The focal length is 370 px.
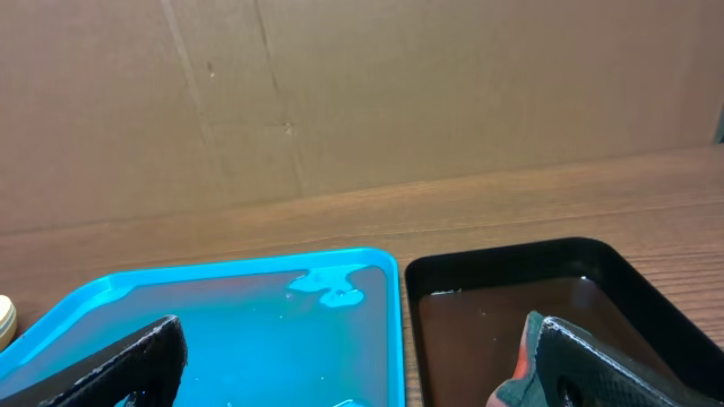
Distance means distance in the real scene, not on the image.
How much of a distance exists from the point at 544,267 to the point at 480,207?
16.3 cm

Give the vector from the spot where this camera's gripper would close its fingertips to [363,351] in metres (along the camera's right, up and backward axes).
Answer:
(0.005, -0.095, -0.223)

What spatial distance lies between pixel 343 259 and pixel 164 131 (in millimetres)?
413

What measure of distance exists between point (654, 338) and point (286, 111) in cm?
53.1

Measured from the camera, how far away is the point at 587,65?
53.4 centimetres

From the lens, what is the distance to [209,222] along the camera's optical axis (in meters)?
0.623

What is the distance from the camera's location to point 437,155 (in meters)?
0.608

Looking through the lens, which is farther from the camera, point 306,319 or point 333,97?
point 333,97

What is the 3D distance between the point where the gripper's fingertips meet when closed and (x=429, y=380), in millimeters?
220

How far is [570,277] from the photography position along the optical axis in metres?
0.355

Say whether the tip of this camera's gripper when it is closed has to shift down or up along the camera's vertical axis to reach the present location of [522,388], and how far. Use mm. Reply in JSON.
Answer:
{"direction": "down", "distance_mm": 89}

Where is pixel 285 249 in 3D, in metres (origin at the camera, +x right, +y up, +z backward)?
(-0.099, -0.064, -0.498)

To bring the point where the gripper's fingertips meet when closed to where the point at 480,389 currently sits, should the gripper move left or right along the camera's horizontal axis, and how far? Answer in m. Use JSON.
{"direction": "right", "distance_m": 0.090}

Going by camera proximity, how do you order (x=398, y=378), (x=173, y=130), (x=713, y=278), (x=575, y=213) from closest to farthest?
(x=398, y=378) → (x=713, y=278) → (x=575, y=213) → (x=173, y=130)

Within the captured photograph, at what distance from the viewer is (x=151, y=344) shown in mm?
79

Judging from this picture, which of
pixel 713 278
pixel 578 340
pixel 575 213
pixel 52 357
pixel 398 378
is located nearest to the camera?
pixel 578 340

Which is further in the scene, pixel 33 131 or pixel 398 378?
pixel 33 131

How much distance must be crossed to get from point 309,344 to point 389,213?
0.253 meters

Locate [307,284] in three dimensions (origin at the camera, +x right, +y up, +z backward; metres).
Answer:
(-0.059, -0.094, -0.418)

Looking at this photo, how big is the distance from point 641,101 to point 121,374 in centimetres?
70.0

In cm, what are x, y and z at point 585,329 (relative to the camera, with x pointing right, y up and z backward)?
(18.6, -10.5, -29.8)

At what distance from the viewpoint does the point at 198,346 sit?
1.171 feet

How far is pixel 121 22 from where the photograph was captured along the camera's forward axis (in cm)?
55.7

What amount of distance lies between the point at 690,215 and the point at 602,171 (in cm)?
14.6

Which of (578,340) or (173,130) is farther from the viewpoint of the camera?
(173,130)

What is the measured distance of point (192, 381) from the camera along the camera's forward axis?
0.318 meters

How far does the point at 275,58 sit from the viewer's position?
56.3cm
